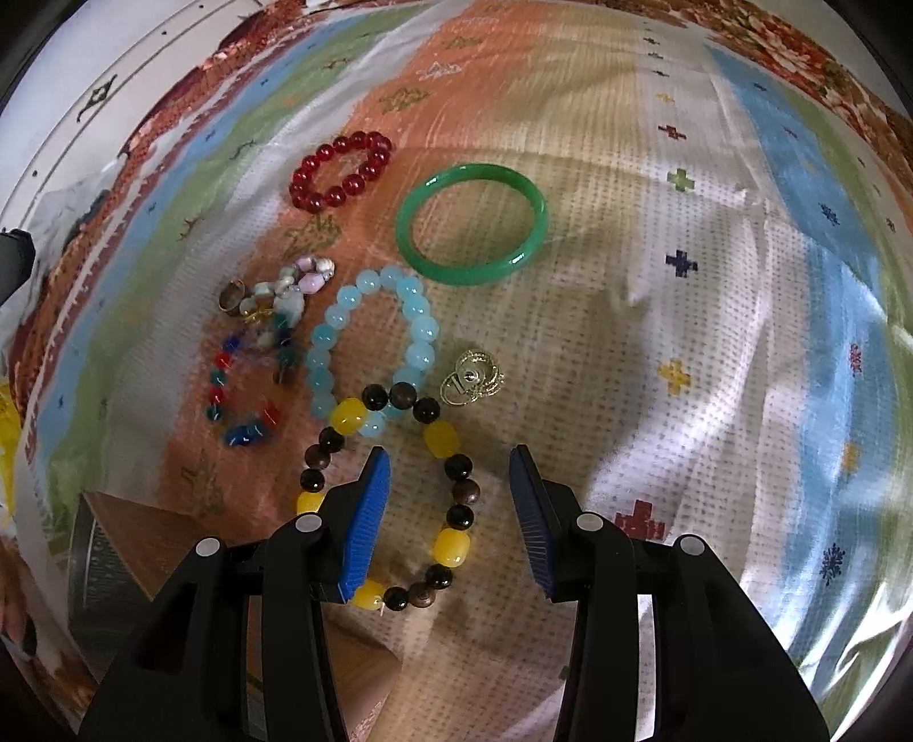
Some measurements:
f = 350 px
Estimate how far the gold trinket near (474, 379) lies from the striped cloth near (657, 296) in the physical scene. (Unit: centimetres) 8.6 centimetres.
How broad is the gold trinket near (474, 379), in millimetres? 24 millimetres.
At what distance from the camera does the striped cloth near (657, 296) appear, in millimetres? 129 millimetres.
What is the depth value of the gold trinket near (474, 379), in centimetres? 13.4 centimetres.
